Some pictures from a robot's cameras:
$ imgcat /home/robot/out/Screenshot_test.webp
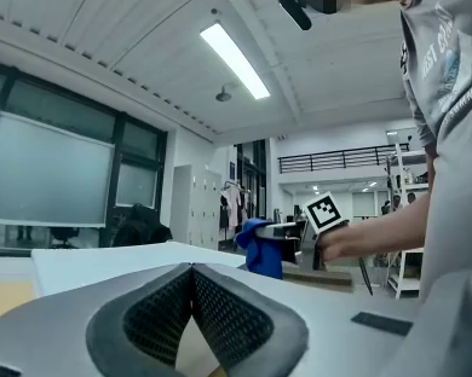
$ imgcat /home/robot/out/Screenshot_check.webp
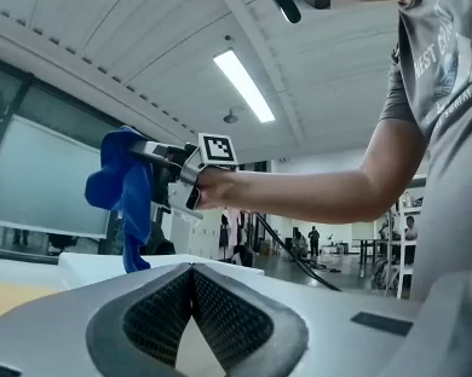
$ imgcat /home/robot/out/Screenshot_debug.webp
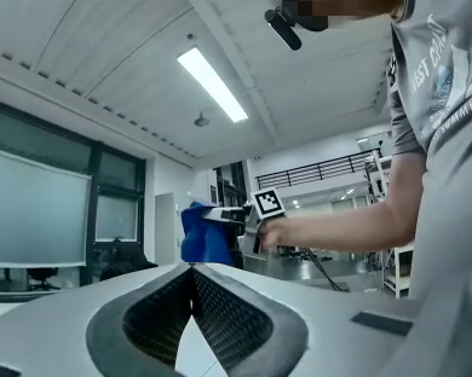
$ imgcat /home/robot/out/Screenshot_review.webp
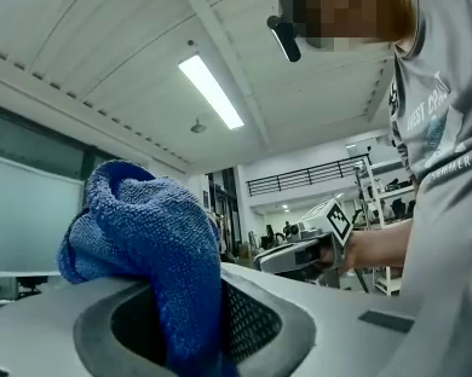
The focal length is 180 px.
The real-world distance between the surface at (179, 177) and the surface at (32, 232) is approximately two hundred ninety-two centimetres.
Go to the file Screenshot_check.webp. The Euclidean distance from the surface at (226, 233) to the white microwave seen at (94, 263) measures three hundred eighty-six centimetres.
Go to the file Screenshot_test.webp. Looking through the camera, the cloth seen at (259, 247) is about forty-two centimetres away.
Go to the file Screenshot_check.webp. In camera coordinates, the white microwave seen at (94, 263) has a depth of thirty centimetres.
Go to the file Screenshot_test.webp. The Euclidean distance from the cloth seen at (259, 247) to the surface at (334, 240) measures sixteen centimetres.
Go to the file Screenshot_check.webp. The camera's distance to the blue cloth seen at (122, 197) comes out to twenty-five centimetres.
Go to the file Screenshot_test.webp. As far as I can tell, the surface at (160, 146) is three hundred nineteen centimetres from the camera.
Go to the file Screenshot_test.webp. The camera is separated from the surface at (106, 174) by two hundred twenty-six centimetres.
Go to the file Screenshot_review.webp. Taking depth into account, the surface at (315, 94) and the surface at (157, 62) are two hundred twelve centimetres apart.
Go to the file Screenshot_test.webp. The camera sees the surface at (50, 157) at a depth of one hundred fifty-two centimetres.
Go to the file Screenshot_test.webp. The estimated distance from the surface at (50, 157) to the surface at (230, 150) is four hundred eight centimetres.
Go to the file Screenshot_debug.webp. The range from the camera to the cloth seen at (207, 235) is forty-two centimetres.
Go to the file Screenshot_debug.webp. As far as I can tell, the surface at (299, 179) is eight hundred forty-four centimetres from the camera.
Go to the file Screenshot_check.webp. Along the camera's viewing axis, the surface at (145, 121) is two hundred fifty-one centimetres out.
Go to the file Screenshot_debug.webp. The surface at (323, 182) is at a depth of eight hundred three centimetres.
